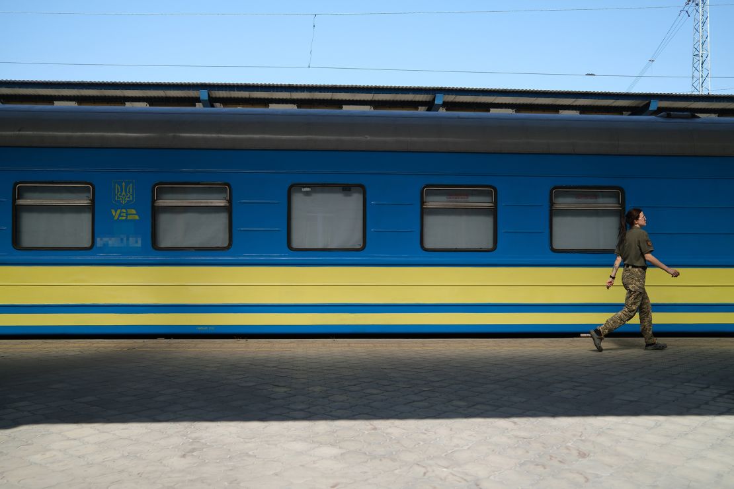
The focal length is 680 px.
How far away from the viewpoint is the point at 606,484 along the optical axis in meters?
3.73

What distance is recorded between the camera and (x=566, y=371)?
688cm

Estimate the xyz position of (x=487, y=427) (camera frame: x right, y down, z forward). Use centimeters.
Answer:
(86, 131, 489)

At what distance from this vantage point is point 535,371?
6.93 meters

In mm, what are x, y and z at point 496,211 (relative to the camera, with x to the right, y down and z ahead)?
(1560, -393, 8156)

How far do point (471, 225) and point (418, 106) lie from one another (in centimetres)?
339

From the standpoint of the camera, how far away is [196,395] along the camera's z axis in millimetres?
5852

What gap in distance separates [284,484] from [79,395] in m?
2.91

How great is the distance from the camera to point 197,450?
4.34 metres

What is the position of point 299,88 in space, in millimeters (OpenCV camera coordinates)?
(-1108, -2571, 11219)

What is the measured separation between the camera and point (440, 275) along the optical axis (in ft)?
26.4

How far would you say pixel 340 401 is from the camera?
223 inches

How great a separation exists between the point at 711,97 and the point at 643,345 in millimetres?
4830

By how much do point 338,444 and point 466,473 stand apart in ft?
3.08

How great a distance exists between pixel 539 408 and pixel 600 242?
353cm

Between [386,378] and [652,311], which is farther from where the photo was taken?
[652,311]

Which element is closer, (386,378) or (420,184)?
(386,378)

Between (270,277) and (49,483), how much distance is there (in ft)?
14.2

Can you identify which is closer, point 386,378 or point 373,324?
point 386,378

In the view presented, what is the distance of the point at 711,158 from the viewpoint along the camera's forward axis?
839 cm

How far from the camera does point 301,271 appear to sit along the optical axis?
7.95 m
